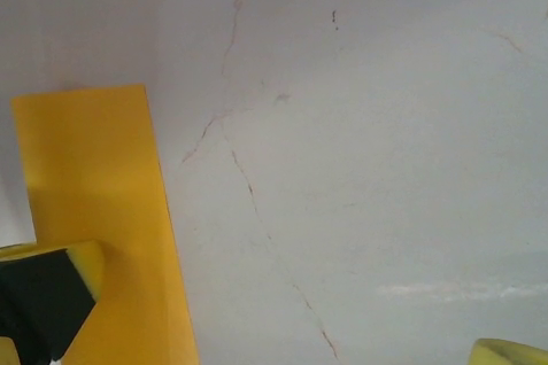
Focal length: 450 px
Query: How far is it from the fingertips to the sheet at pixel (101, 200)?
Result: Estimated at 20.3 cm.
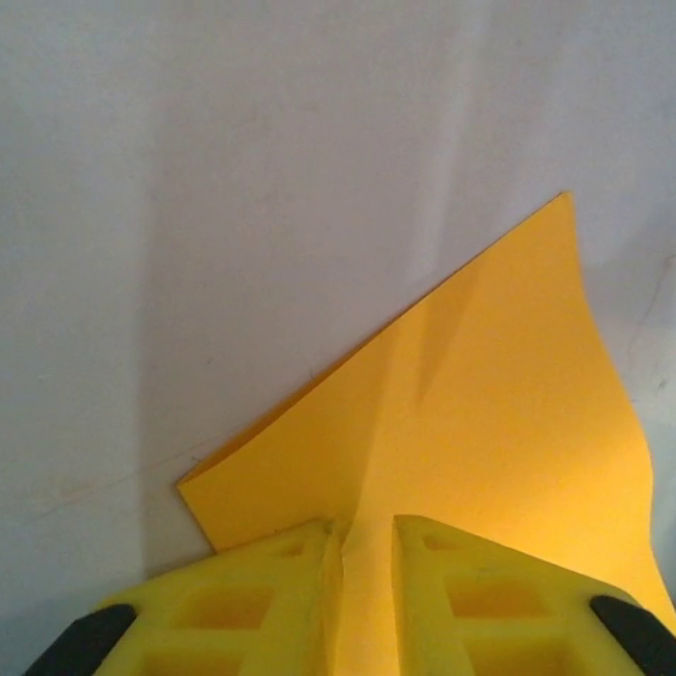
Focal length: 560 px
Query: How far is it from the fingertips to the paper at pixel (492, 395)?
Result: Estimated at 4.2 cm.
